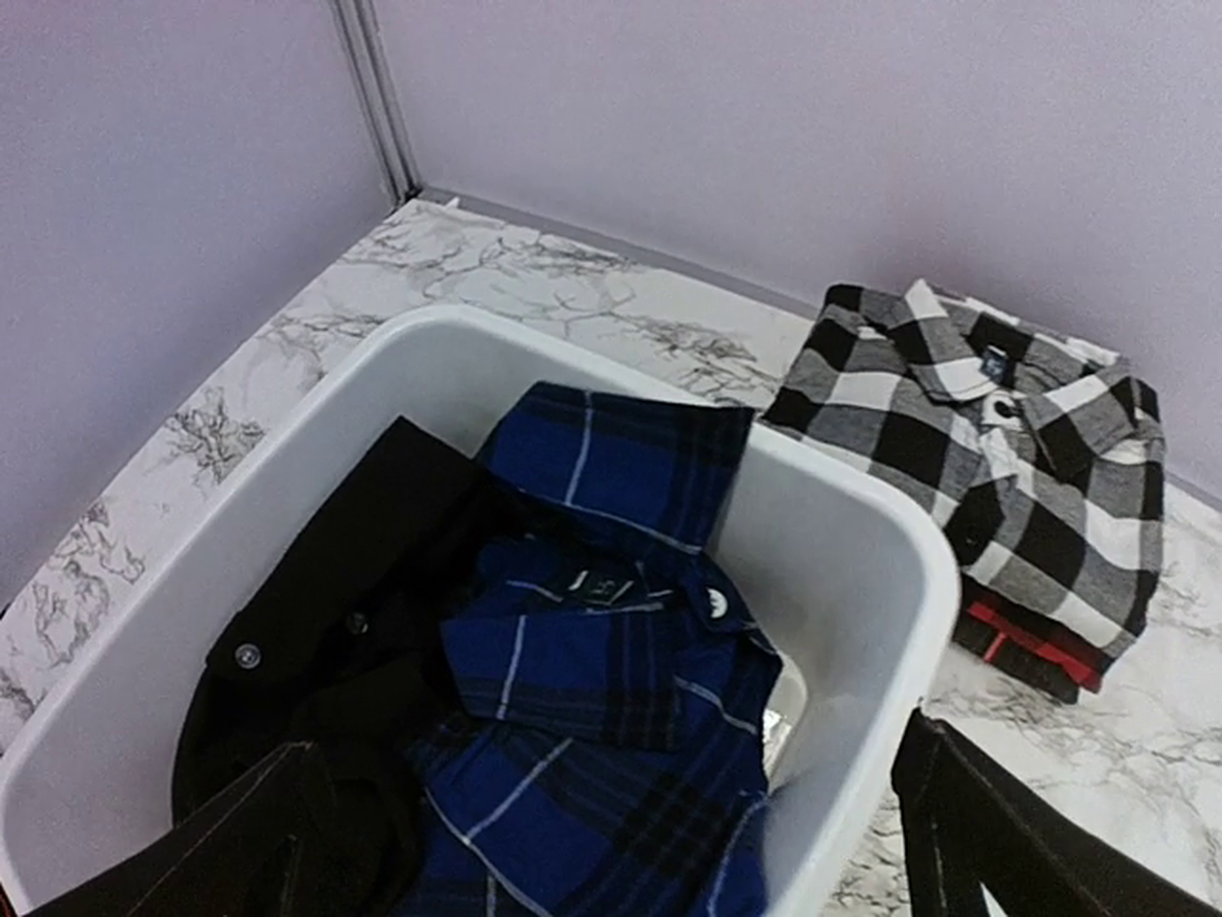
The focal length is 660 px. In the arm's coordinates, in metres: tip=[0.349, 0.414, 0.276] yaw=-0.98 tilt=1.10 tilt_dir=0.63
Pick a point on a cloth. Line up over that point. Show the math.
Cloth: pixel (604, 788)
Going straight down, the gripper lands at: (634, 838)
Error right in the image ~ -0.011 m
Error up in the image ~ 0.021 m
Image right, in the arm's axes = (cos(yaw), sin(yaw)) = (cos(-0.98), sin(-0.98)) = (0.557, -0.830)
Image up, in the arm's axes = (-sin(yaw), cos(yaw)) = (0.830, 0.557)
Move = error right * image right + error up * image up = -0.011 * (0.557, -0.830) + 0.021 * (0.830, 0.557) = (0.011, 0.021) m
Target = tip + move = (0.349, 0.414) + (0.011, 0.021) = (0.360, 0.435) m
Length of the move = sqrt(0.011**2 + 0.021**2) = 0.024 m
Already lined up (within 0.02 m)? 0.024 >= 0.02, so no
